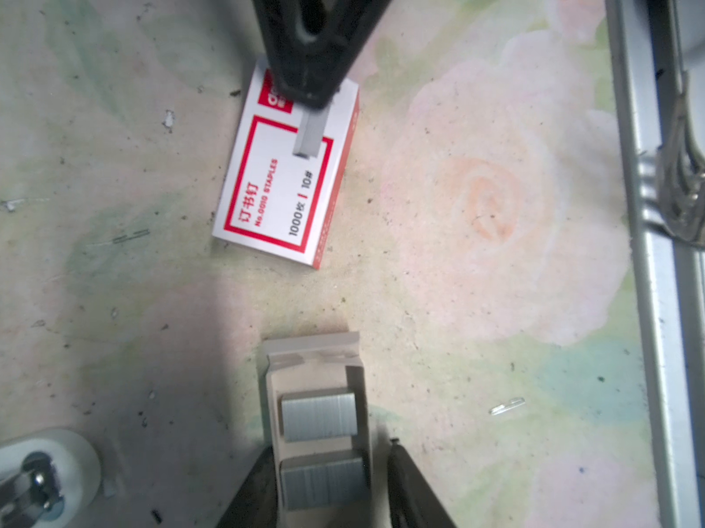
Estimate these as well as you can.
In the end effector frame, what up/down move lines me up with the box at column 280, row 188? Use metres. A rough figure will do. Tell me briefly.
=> About 0.07 m up.
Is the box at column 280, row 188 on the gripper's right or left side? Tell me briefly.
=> Left, that's it.
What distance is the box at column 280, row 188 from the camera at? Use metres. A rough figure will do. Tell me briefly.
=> It's roughly 0.09 m from the lens.
